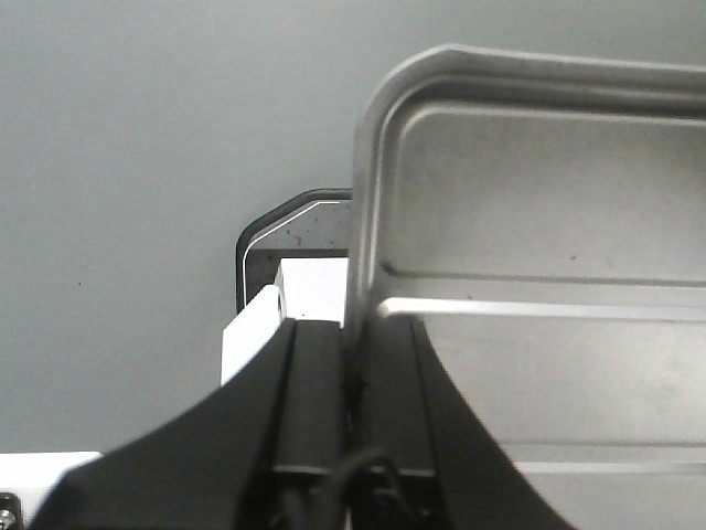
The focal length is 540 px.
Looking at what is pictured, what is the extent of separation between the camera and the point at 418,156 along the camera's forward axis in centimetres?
13.2

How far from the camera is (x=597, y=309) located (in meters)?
0.148

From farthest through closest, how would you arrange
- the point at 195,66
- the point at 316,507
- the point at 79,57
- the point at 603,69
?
1. the point at 79,57
2. the point at 195,66
3. the point at 603,69
4. the point at 316,507

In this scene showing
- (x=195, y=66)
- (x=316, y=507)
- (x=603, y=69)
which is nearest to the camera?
(x=316, y=507)

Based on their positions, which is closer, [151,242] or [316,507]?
[316,507]

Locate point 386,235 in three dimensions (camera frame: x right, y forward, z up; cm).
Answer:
(1.1, 13.7, 0.2)

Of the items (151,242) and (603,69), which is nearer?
(603,69)

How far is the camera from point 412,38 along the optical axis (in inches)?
48.85

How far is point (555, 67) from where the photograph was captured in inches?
4.82

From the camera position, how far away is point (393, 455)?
0.078 meters

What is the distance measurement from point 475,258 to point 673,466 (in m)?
0.094

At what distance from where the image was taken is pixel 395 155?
0.131m

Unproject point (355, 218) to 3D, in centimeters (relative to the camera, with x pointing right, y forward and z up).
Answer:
(0.3, 13.3, 0.6)

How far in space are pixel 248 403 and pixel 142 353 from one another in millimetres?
1011

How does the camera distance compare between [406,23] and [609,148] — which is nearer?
[609,148]

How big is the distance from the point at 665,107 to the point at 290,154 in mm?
861

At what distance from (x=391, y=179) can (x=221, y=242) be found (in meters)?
0.903

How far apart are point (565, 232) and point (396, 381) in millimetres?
72

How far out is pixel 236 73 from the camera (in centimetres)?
90.3

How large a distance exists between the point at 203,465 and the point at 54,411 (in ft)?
3.793

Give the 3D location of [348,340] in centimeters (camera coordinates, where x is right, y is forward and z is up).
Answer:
(0.1, 11.9, -2.1)

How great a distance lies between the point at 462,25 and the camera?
123.8cm

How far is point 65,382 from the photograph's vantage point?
1023 mm
